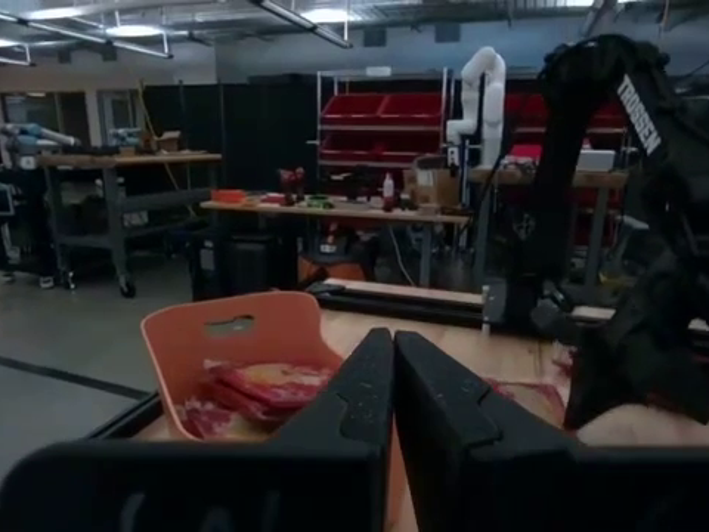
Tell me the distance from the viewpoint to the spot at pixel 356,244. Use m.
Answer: 3.13 metres
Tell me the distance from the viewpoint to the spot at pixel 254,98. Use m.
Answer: 4.57 metres
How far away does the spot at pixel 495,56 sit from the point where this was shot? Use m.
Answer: 2.46 metres
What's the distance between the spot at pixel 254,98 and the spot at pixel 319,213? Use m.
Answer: 2.17 metres
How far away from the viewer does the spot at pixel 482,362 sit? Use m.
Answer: 0.65 metres
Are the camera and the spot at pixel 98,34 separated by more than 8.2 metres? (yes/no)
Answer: no
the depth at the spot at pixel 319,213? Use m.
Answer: 2.98 metres
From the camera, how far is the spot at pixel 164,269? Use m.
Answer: 4.08 metres
